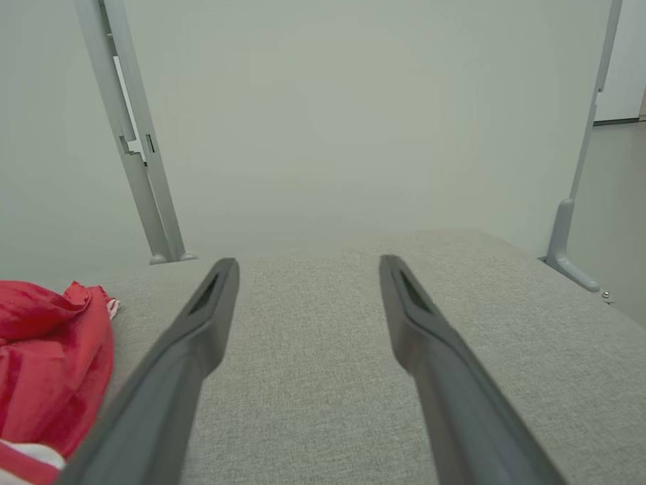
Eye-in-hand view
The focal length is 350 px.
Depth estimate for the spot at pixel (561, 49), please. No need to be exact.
30 in.

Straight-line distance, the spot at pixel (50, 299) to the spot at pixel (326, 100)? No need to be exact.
24 in.

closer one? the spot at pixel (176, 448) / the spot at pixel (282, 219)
The spot at pixel (176, 448).

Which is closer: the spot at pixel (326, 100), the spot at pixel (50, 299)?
The spot at pixel (50, 299).

